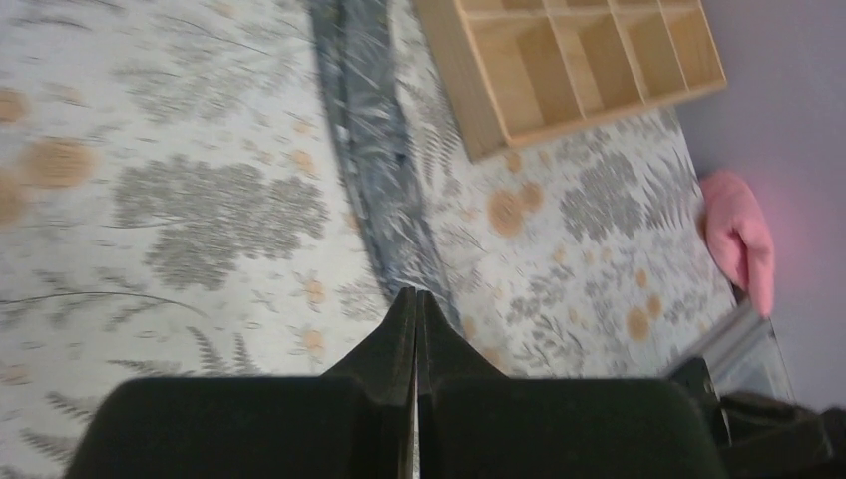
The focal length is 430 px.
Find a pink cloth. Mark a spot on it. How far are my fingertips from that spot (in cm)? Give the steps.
Where the fingertips would meet: pixel (418, 298), depth ≈ 14.9 cm
Pink cloth: pixel (738, 237), depth ≈ 57.0 cm
Forward = object depth - fingertip depth = 57.0 - 14.9 = 42.1 cm
Right of the fingertips ≈ 42.3 cm
Down from the fingertips ≈ -2.8 cm
Total distance = √(forward² + right² + down²) = √(42.1² + 42.3² + (-2.8)²) = 59.7 cm
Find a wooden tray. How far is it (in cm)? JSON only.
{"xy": [554, 65], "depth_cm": 41.8}
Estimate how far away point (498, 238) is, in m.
0.403
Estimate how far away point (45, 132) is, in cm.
24.3
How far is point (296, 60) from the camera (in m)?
0.327
